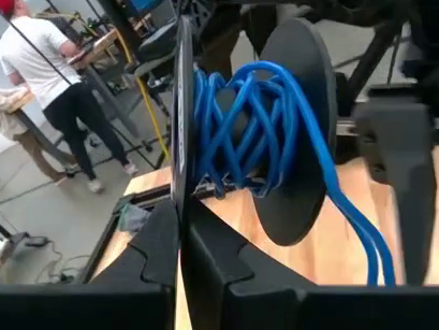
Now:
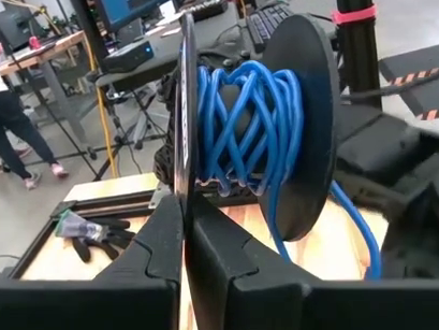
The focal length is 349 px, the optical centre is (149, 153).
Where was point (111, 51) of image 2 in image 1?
[144, 38]
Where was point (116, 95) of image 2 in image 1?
[157, 82]
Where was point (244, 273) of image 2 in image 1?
on the gripper
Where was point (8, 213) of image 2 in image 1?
[78, 216]
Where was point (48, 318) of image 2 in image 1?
on the gripper
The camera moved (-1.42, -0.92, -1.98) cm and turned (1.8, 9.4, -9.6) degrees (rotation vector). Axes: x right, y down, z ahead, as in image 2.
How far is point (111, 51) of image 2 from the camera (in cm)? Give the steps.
Match in image 1: (144, 38)
Lens distortion: small
Corrected for the turn = (144, 38) rotated by (-1.8, -9.4, 9.6) degrees = (105, 45)
Parallax in x = 105 - 111 = -6 px, too small to triangulate
Depth by eye ≈ 111.9 cm
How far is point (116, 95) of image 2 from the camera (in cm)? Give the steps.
Match in image 1: (157, 82)
Lens distortion: small
Corrected for the turn = (157, 82) rotated by (-1.8, -9.4, 9.6) degrees = (111, 90)
Parallax in x = 111 - 116 = -5 px, too small to triangulate
Depth by eye ≈ 114.4 cm
